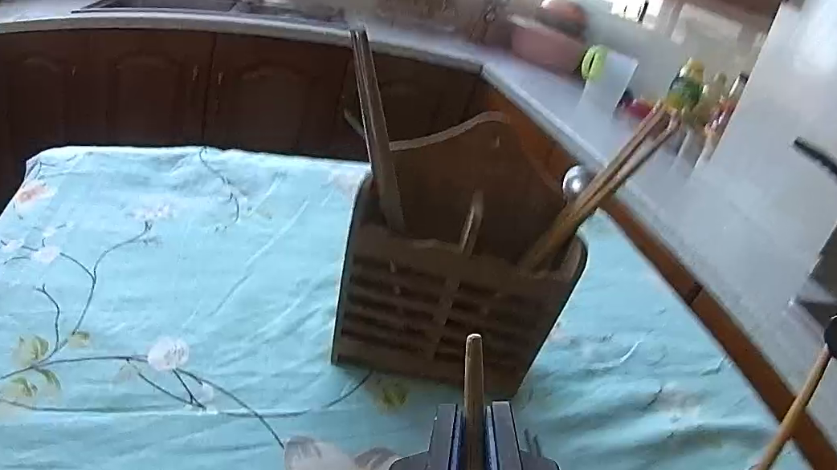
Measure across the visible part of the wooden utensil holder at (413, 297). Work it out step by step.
Real size ≈ 14.3 cm
Opposite edges: (344, 266), (550, 328)
Size in the image = sqrt((550 - 344)^2 + (328 - 266)^2) = 215 px
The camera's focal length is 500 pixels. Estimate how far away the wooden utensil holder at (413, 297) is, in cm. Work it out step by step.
Depth = focal length * real size / size in the image = 500 * 14.3 / 215 = 33.3 cm
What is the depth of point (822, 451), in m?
0.419
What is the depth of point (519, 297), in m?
0.319
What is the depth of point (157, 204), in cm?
42.2
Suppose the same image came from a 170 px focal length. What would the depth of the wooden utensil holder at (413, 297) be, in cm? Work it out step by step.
Depth = focal length * real size / size in the image = 170 * 14.3 / 215 = 11.3 cm
